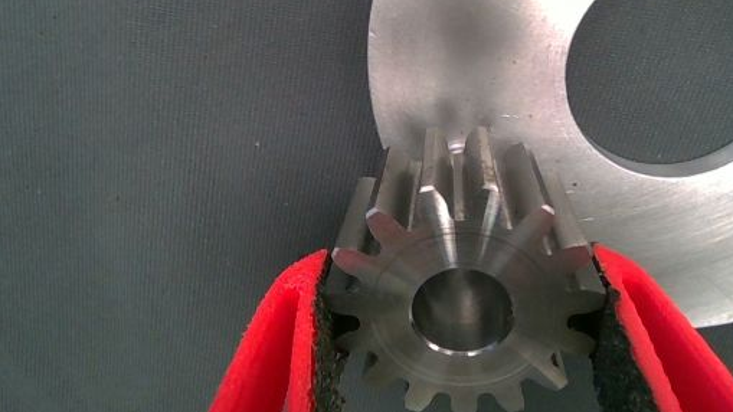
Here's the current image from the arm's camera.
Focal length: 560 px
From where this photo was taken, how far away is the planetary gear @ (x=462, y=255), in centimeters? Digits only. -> 8.2
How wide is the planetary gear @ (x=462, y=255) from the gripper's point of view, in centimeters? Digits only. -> 3.7
